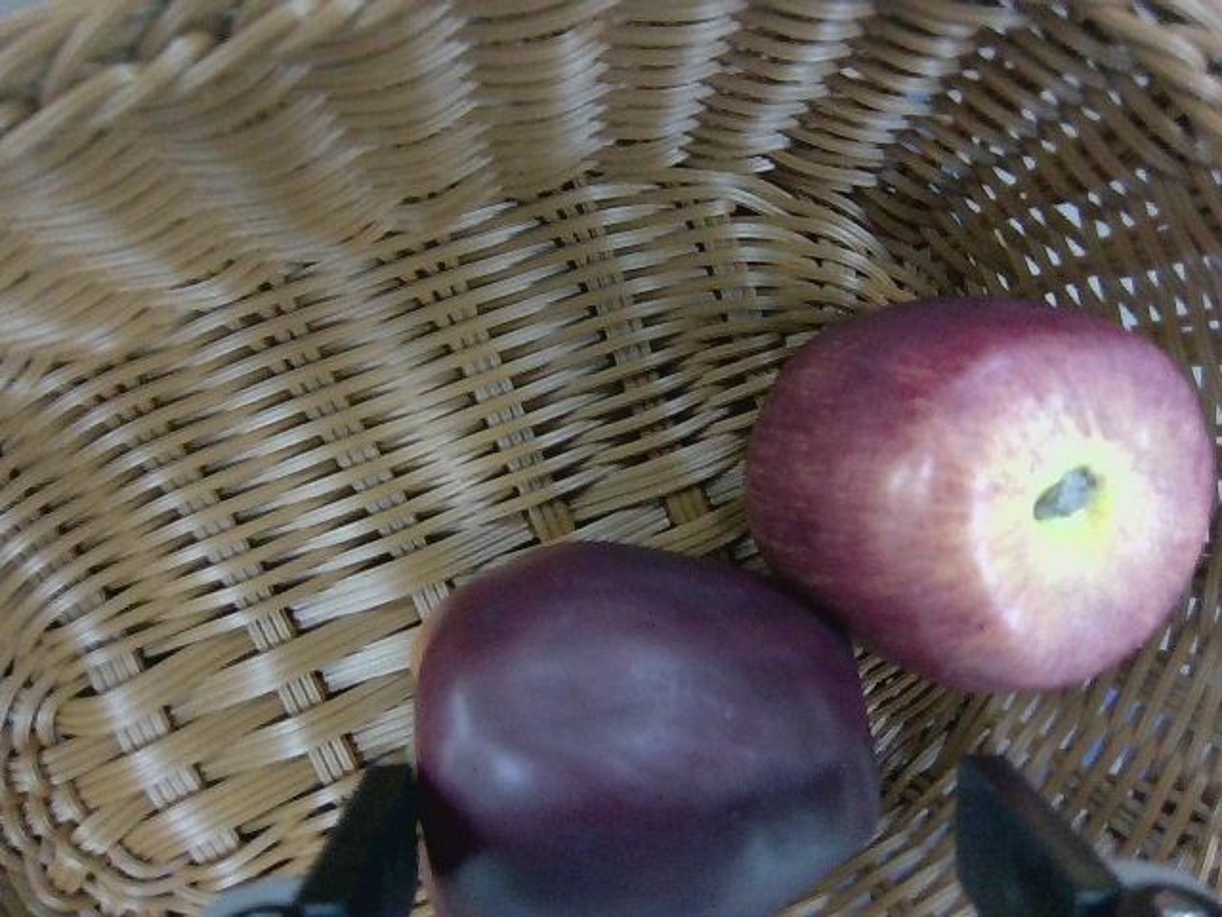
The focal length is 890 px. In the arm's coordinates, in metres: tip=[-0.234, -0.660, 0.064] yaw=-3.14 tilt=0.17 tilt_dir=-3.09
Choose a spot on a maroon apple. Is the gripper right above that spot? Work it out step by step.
Maroon apple: at (642, 734)
Going straight down, the gripper lands at: (680, 778)
Gap right in the image ≈ -0.010 m
Gap up in the image ≈ 0.015 m
Image right, in the arm's axes = (cos(yaw), sin(yaw)) = (cos(-3.14), sin(-3.14)) = (-1.000, -0.002)
Image up, in the arm's axes = (-sin(yaw), cos(yaw)) = (0.002, -1.000)
Move = gap right × image right + gap up × image up = -0.010 × (-1.000, -0.002) + 0.015 × (0.002, -1.000) = (0.010, -0.015) m
New position = tip + move = (-0.234, -0.660) + (0.010, -0.015) = (-0.224, -0.675) m
Distance to move = √(0.010² + (-0.015)²) = 0.018 m
Lined up (within 0.02 m)? 0.018 < 0.02, so yes
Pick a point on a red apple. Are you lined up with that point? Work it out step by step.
Red apple: at (982, 478)
Going straight down, the gripper lands at: (680, 778)
Gap right in the image ≈ 0.051 m
Gap up in the image ≈ 0.054 m
Image right, in the arm's axes = (cos(yaw), sin(yaw)) = (cos(-3.14), sin(-3.14)) = (-1.000, -0.002)
Image up, in the arm's axes = (-sin(yaw), cos(yaw)) = (0.002, -1.000)
Move = gap right × image right + gap up × image up = 0.051 × (-1.000, -0.002) + 0.054 × (0.002, -1.000) = (-0.051, -0.054) m
New position = tip + move = (-0.234, -0.660) + (-0.051, -0.054) = (-0.285, -0.714) m
Distance to move = √((-0.051)² + (-0.054)²) = 0.074 m
Lined up (within 0.02 m)? 0.074 ≥ 0.02, so no
